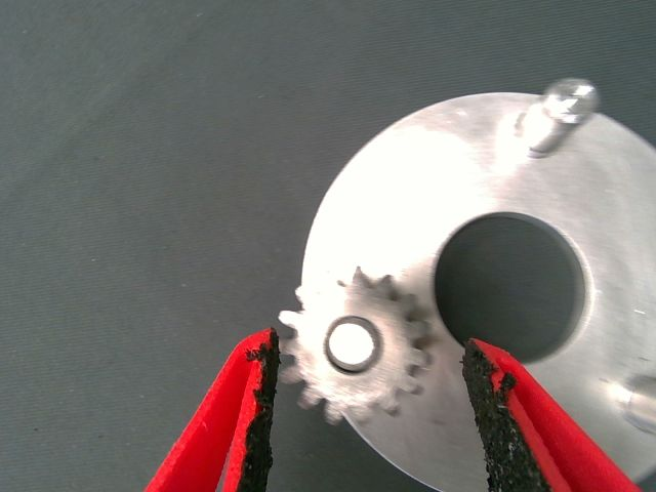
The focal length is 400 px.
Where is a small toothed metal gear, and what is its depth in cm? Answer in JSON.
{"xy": [354, 351], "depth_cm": 9.7}
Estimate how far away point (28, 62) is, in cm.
15.9
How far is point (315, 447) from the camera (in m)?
0.132
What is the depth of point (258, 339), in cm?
9.1
